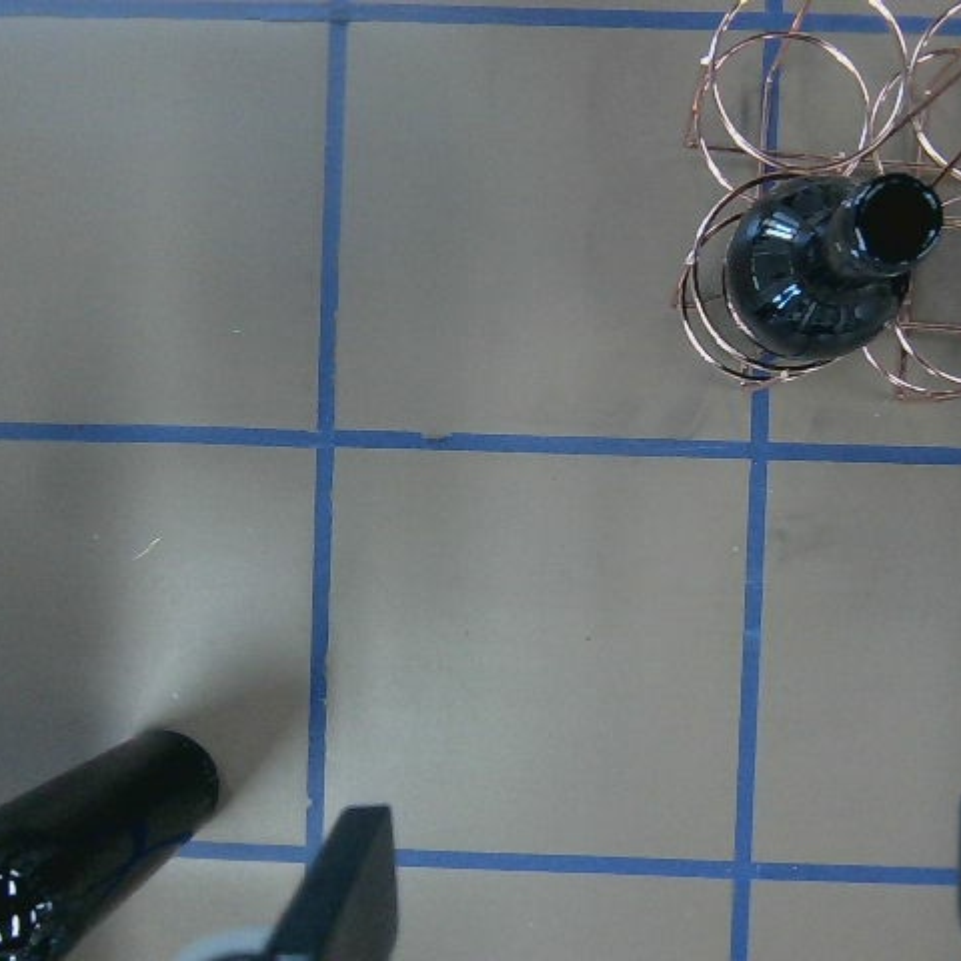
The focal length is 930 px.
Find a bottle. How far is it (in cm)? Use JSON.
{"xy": [821, 255], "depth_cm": 30.0}
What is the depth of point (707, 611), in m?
0.523
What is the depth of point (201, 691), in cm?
52.8
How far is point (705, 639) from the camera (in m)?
0.524
